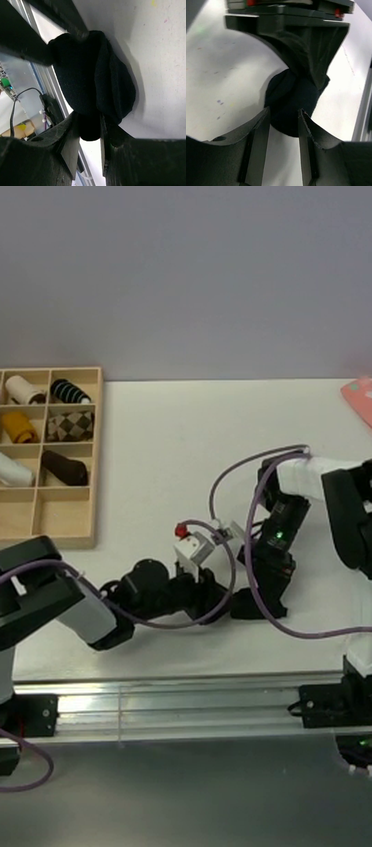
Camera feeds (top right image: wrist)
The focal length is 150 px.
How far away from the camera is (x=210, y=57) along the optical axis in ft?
0.562

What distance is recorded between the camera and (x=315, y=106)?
0.584 feet

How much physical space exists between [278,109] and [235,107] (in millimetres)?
45

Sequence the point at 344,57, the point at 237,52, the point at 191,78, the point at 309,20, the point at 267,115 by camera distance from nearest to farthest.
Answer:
the point at 309,20, the point at 267,115, the point at 191,78, the point at 237,52, the point at 344,57

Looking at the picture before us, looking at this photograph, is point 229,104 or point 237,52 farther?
point 237,52

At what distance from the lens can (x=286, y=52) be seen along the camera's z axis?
153 millimetres

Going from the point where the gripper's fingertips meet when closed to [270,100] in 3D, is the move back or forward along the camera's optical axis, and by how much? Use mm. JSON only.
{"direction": "forward", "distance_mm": 19}

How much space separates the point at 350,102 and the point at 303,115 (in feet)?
0.559

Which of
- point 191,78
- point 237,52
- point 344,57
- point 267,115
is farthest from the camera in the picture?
point 344,57

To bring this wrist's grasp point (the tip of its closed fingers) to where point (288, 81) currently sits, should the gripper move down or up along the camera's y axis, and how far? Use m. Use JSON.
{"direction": "up", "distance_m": 0.032}

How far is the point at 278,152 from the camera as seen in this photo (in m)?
0.168

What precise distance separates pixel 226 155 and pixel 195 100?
0.381 feet

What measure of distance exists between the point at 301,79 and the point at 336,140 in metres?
0.109

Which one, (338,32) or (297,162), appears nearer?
(338,32)

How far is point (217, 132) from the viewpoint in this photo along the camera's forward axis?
0.148 m

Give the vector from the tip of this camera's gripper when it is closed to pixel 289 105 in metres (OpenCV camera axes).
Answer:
(0.006, -0.005, 0.013)

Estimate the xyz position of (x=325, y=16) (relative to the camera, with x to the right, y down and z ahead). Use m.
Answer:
(0.038, -0.062, 0.119)

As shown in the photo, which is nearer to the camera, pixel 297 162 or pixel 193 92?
pixel 193 92

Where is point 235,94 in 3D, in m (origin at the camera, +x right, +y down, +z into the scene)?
(-0.048, 0.002, 0.169)

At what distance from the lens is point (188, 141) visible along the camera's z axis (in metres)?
0.039

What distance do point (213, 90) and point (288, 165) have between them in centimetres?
11.5

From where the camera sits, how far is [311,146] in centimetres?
6.4

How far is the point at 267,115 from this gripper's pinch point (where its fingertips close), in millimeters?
22

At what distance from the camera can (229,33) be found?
19.2cm

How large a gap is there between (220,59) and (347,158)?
6.82 inches

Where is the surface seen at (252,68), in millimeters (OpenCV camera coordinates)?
(-32, -30, 190)

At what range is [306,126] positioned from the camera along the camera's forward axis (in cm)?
9.5
